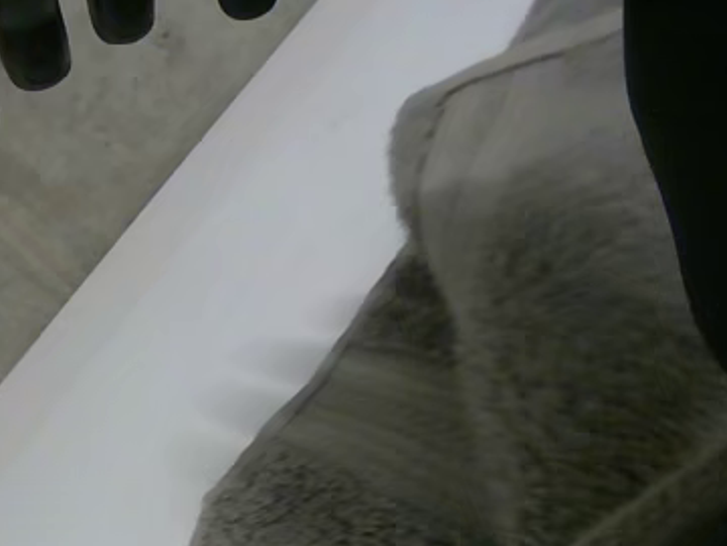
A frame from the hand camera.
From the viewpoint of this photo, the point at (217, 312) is 0.363m away.
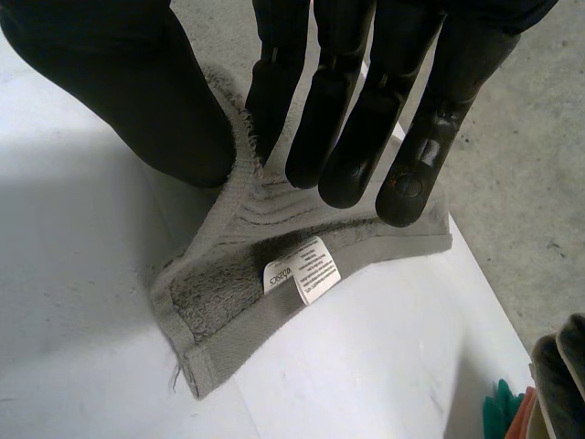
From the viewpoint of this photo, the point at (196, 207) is 0.172m away.
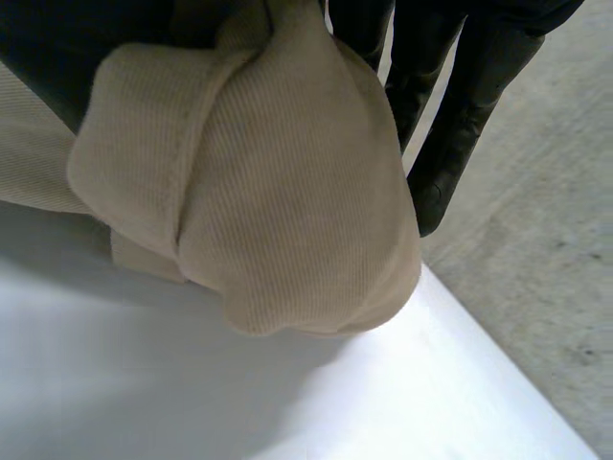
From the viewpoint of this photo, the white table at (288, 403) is 0.163m away.
